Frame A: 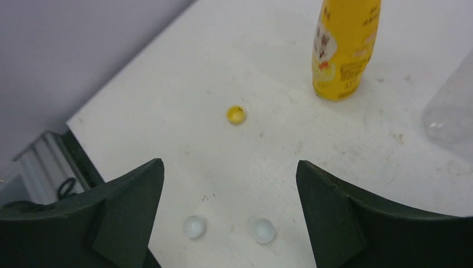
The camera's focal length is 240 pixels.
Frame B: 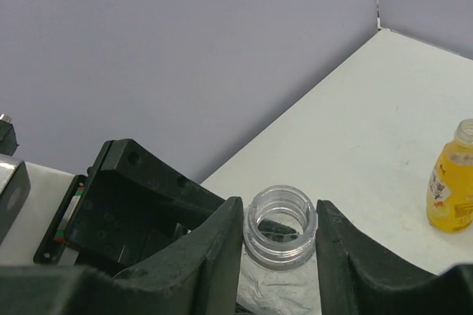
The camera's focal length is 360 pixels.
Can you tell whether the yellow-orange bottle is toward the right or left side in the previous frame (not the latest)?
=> right
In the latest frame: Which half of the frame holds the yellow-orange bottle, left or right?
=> right
